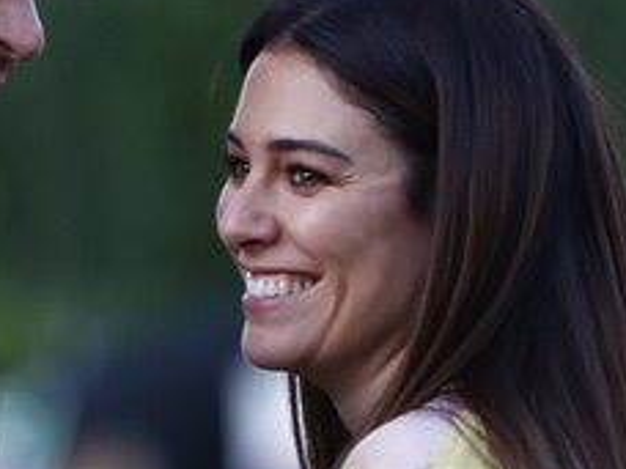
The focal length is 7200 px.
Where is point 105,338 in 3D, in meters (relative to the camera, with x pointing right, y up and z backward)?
(-0.87, -0.44, -30.05)

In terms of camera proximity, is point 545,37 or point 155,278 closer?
point 545,37

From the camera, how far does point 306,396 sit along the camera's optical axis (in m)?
7.18

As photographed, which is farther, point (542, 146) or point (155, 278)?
point (155, 278)

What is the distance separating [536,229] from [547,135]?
91 mm

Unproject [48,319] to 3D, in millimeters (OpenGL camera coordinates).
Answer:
(-1441, -463, -39130)

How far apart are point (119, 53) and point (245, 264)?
30.6 m

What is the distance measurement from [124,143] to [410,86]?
3070 cm

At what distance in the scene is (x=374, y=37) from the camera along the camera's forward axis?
6595mm

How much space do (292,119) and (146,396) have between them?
20.5 m

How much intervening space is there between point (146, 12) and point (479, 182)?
31.0 meters

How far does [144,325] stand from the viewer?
3202 centimetres

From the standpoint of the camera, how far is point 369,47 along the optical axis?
6.59 metres

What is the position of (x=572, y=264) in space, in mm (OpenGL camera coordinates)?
(236, -27, -6551)

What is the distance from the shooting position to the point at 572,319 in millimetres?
6499

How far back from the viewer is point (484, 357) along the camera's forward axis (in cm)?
645

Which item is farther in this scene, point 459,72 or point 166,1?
point 166,1

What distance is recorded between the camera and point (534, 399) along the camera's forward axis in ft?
21.0

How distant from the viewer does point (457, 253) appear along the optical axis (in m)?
6.43

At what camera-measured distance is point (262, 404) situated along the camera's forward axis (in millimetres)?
25030

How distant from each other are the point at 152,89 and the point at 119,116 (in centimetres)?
34
